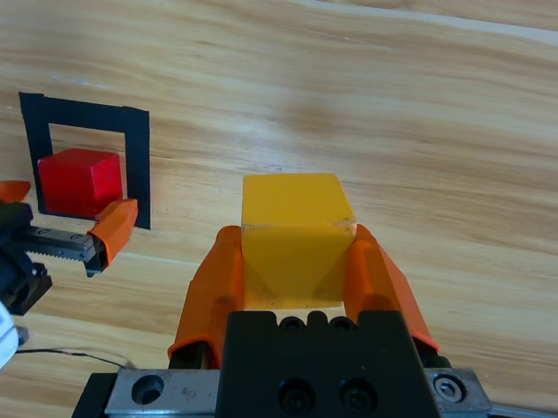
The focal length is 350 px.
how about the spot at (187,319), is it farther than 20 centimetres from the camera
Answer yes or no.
no
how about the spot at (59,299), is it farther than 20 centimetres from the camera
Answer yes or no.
yes
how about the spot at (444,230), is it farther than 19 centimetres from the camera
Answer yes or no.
yes
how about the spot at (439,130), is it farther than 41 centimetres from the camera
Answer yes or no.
no
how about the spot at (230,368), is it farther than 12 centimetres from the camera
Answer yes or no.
no
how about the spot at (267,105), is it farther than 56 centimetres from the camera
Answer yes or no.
no
